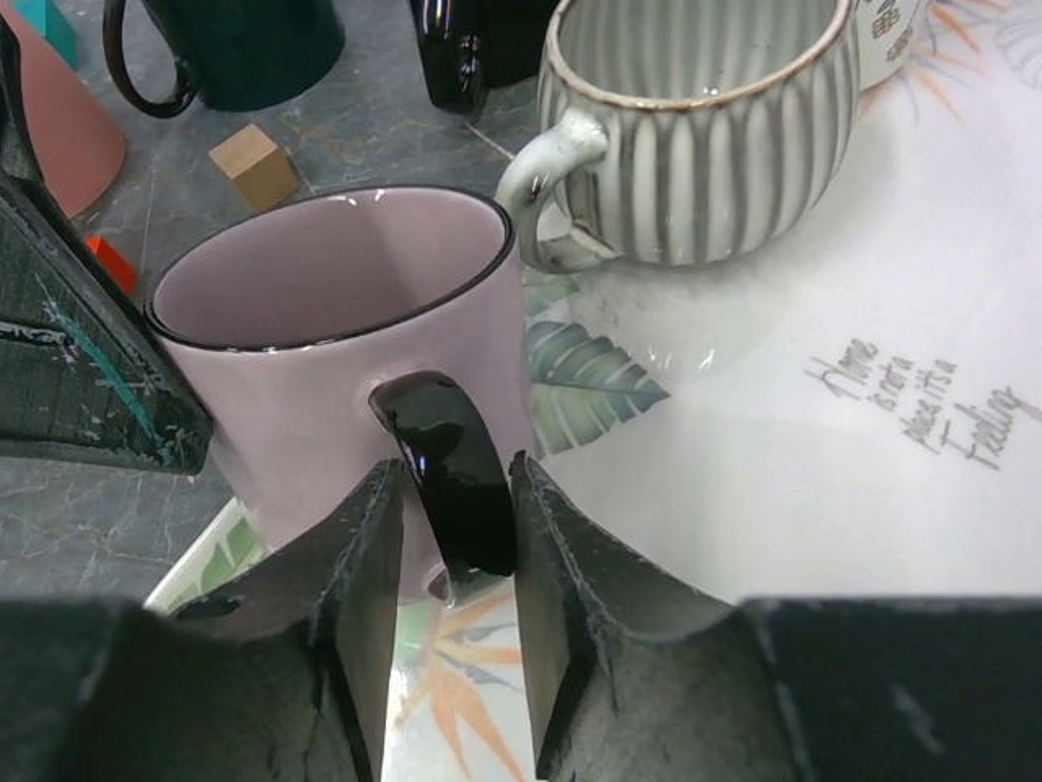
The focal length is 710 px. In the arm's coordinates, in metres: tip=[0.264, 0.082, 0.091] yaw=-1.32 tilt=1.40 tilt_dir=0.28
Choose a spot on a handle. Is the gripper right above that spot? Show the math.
Handle: at (450, 466)
Going straight down, the gripper lands at: (456, 472)
Error right in the picture ≈ 0.003 m
Error up in the picture ≈ -0.007 m
Picture right, in the arm's axes = (cos(yaw), sin(yaw)) = (cos(-1.32), sin(-1.32)) = (0.248, -0.969)
Picture up, in the arm's axes = (-sin(yaw), cos(yaw)) = (0.969, 0.248)
Move = error right × picture right + error up × picture up = 0.003 × (0.248, -0.969) + (-0.007) × (0.969, 0.248) = (-0.006, -0.005) m
New position = tip + move = (0.264, 0.082) + (-0.006, -0.005) = (0.258, 0.077) m
Length of the move = √((-0.006)² + (-0.005)²) = 0.008 m
Lined up (within 0.02 m)? 0.008 < 0.02, so yes
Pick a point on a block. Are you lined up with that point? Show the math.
Block: at (256, 162)
Going straight down, the gripper lands at: (456, 472)
Error right in the picture ≈ -0.101 m
Error up in the picture ≈ 0.178 m
Picture right, in the arm's axes = (cos(yaw), sin(yaw)) = (cos(-1.32), sin(-1.32)) = (0.248, -0.969)
Picture up, in the arm's axes = (-sin(yaw), cos(yaw)) = (0.969, 0.248)
Move = error right × picture right + error up × picture up = -0.101 × (0.248, -0.969) + 0.178 × (0.969, 0.248) = (0.147, 0.142) m
New position = tip + move = (0.264, 0.082) + (0.147, 0.142) = (0.411, 0.224) m
Length of the move = √(0.147² + 0.142²) = 0.204 m
Lined up (within 0.02 m)? 0.204 ≥ 0.02, so no
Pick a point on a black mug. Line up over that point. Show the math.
Black mug: at (476, 51)
Going straight down, the gripper lands at: (456, 472)
Error right in the picture ≈ -0.003 m
Error up in the picture ≈ 0.215 m
Picture right, in the arm's axes = (cos(yaw), sin(yaw)) = (cos(-1.32), sin(-1.32)) = (0.248, -0.969)
Picture up, in the arm's axes = (-sin(yaw), cos(yaw)) = (0.969, 0.248)
Move = error right × picture right + error up × picture up = -0.003 × (0.248, -0.969) + 0.215 × (0.969, 0.248) = (0.208, 0.056) m
New position = tip + move = (0.264, 0.082) + (0.208, 0.056) = (0.472, 0.138) m
Length of the move = √(0.208² + 0.056²) = 0.215 m
Already lined up (within 0.02 m)? 0.215 ≥ 0.02, so no
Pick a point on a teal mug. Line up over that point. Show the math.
Teal mug: at (241, 43)
Going straight down, the gripper lands at: (456, 472)
Error right in the picture ≈ -0.115 m
Error up in the picture ≈ 0.249 m
Picture right, in the arm's axes = (cos(yaw), sin(yaw)) = (cos(-1.32), sin(-1.32)) = (0.248, -0.969)
Picture up, in the arm's axes = (-sin(yaw), cos(yaw)) = (0.969, 0.248)
Move = error right × picture right + error up × picture up = -0.115 × (0.248, -0.969) + 0.249 × (0.969, 0.248) = (0.213, 0.173) m
New position = tip + move = (0.264, 0.082) + (0.213, 0.173) = (0.477, 0.255) m
Length of the move = √(0.213² + 0.173²) = 0.274 m
Already lined up (within 0.02 m)? 0.274 ≥ 0.02, so no
